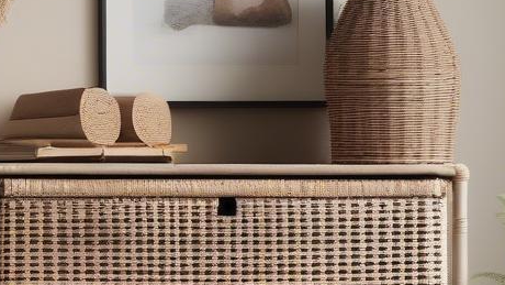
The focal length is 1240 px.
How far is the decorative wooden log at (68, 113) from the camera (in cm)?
268.8
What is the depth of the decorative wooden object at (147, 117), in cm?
275.6
